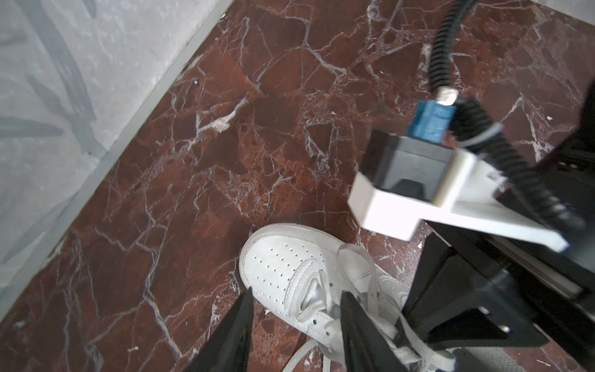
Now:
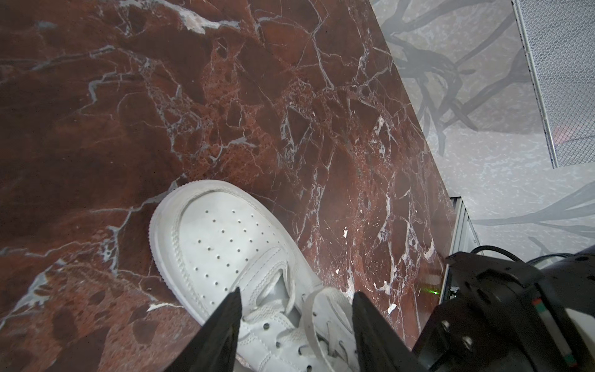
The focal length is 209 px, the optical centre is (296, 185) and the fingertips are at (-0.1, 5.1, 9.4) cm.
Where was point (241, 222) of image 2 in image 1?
[278, 254]
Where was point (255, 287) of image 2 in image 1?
[297, 297]
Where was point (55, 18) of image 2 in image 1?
[171, 180]
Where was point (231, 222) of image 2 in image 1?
[272, 257]
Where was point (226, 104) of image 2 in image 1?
[260, 162]
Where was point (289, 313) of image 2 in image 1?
[330, 309]
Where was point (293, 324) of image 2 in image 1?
[332, 317]
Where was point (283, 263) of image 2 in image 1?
[315, 273]
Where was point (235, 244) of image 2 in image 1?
[278, 271]
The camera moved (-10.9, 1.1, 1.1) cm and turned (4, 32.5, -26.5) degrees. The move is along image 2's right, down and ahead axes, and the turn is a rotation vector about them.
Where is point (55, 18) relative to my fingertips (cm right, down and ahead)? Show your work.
Match in image 1: (171, 180)
Lens distortion: small
Without the rotation = (171, 180) rotated by (-4, -32.5, 26.5) degrees = (-73, 53)
Parallax in x = -73 - 55 = -128 px
Pixels from centre = -73 - 296 = -369 px
Depth = (focal length · move right - pixels from centre · move ahead) / parallax = (209 · (-10.9) - (-369) · 1.1) / (-128) = (-2278.1 - (-405.9)) / (-128) = -1872.2 / (-128) = 14.6 cm
Right of the camera ≈ -16.9 cm
Down from the camera ≈ -11.0 cm
Offset = (right, down, depth) - fingertips = (-16.9, -11.0, 14.6) - (-0.1, 5.1, 9.4) = (-16.8, -16.1, 5.2) cm
If I closed now, would that point be between the fingertips? no
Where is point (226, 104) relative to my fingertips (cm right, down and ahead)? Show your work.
Match in image 1: (260, 162)
Lens distortion: small
Without the rotation = (260, 162) rotated by (-4, -32.5, 26.5) degrees = (130, 122)
Parallax in x = 130 - 226 = -96 px
Pixels from centre = 130 - 296 = -166 px
Depth = (focal length · move right - pixels from centre · move ahead) / parallax = (209 · (-10.9) - (-166) · 1.1) / (-96) = (-2278.1 - (-182.6)) / (-96) = -2095.5 / (-96) = 21.8 cm
Right of the camera ≈ -7.3 cm
Down from the camera ≈ -7.9 cm
Offset = (right, down, depth) - fingertips = (-7.3, -7.9, 21.8) - (-0.1, 5.1, 9.4) = (-7.2, -13.0, 12.4) cm
If I closed now, would that point be between the fingertips? no
